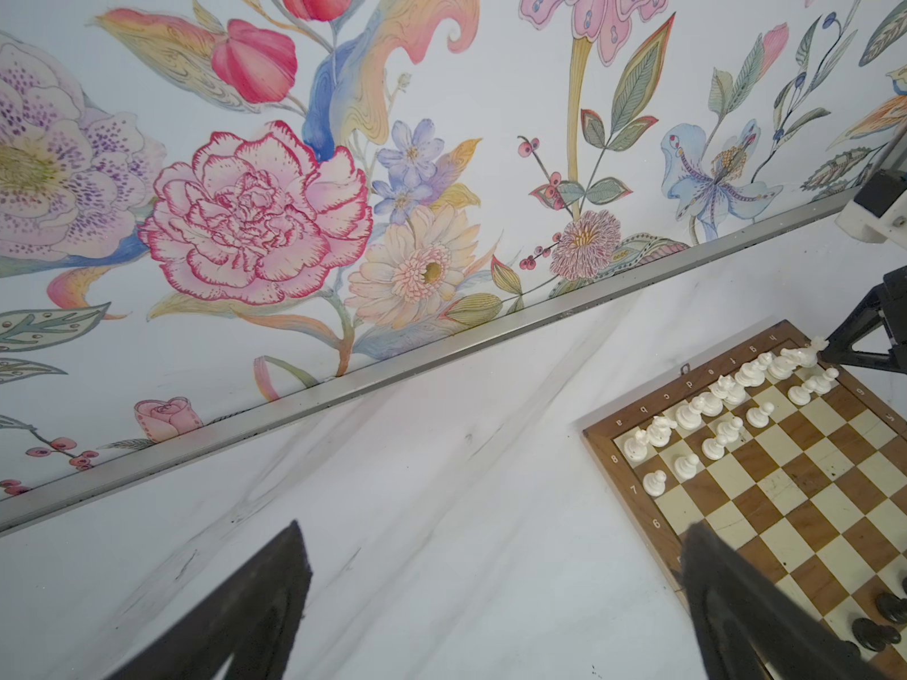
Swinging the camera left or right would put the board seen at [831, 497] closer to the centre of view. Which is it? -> right
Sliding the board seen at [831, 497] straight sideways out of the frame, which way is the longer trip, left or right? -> left
